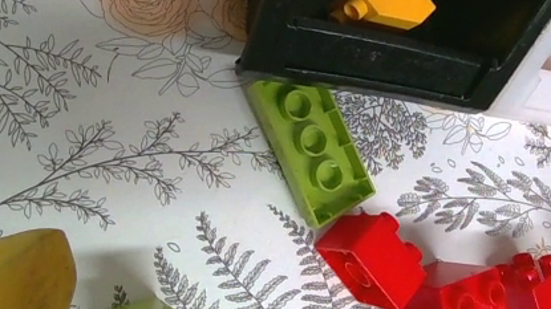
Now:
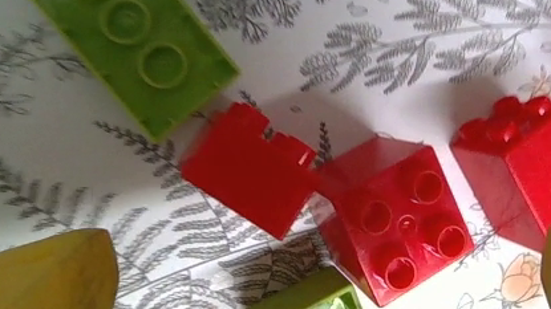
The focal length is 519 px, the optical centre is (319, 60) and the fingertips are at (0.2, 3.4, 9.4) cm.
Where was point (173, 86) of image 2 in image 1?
[333, 191]
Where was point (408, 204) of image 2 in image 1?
[484, 303]
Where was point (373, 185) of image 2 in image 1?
[465, 283]
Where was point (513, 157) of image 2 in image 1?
[536, 291]
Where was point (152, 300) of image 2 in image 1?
out of view
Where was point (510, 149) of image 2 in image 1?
[534, 285]
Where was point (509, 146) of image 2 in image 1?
[533, 283]
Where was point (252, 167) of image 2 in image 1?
[391, 256]
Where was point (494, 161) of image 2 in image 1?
[520, 294]
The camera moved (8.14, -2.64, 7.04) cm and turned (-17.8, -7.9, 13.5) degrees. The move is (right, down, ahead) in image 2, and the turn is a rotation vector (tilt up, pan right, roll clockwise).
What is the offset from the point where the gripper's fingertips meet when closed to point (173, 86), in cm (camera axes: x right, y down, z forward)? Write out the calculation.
In image 1: (333, 191)
Lens distortion: small
Corrected for the turn = (333, 191) rotated by (17.8, 7.9, -13.5) degrees = (415, 14)
Shift in x = 415 - 173 = 242 px
Pixels from centre = 415 - 319 = 96 px
Depth = (focal length × move right - pixels from centre × move ahead) / shift = (519 × 8.14 - 96 × 7.04) / 242 = (4224.66 - 675.84) / 242 = 3548.82 / 242 = 14.7 cm
Right of the camera = (x - centre x) × depth / focal length = (173 - 319) × 14.7 / 519 = -4.1 cm
Down from the camera = (y - centre y) × depth / focal length = (86 - 60) × 14.7 / 519 = 0.7 cm
From the fingertips = (right, down, depth) - fingertips = (-4.1, 0.7, 14.7) - (0.2, 3.4, 9.4) = (-4.3, -2.7, 5.3) cm
If I closed now, would that point be between the fingertips? no
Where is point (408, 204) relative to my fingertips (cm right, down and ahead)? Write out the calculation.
In image 1: (484, 303)
Lens distortion: small
Corrected for the turn = (484, 303) rotated by (17.8, 7.9, -13.5) degrees = (583, 85)
Shift in x = 583 - 408 = 175 px
Pixels from centre = 583 - 319 = 264 px
Depth = (focal length × move right - pixels from centre × move ahead) / shift = (519 × 8.14 - 264 × 7.04) / 175 = (4224.66 - 1858.56) / 175 = 2366.1 / 175 = 13.5 cm
Right of the camera = (x - centre x) × depth / focal length = (408 - 319) × 13.5 / 519 = 2.3 cm
Down from the camera = (y - centre y) × depth / focal length = (204 - 60) × 13.5 / 519 = 3.7 cm
From the fingertips = (right, down, depth) - fingertips = (2.3, 3.7, 13.5) - (0.2, 3.4, 9.4) = (2.1, 0.3, 4.1) cm
If I closed now, would that point be between the fingertips? no
